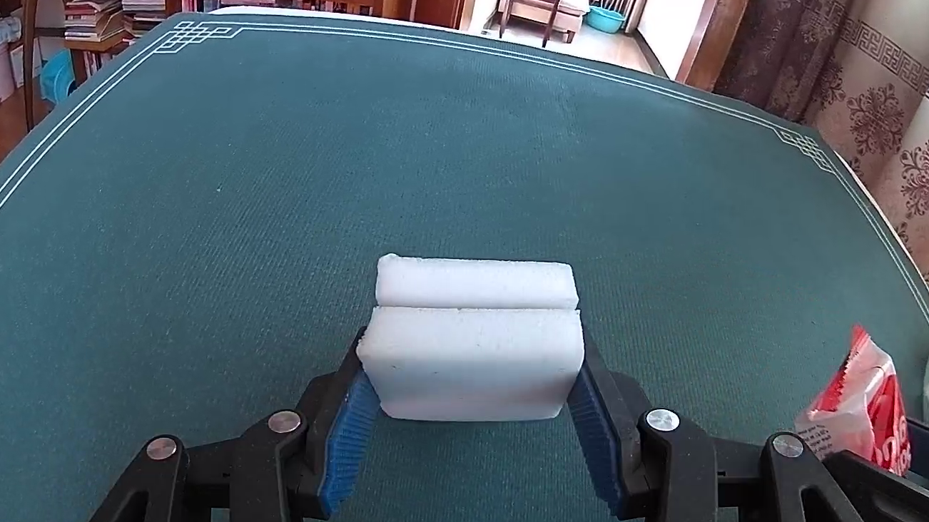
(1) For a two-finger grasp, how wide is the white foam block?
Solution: 5.1 cm
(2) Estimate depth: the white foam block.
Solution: 9.6 cm
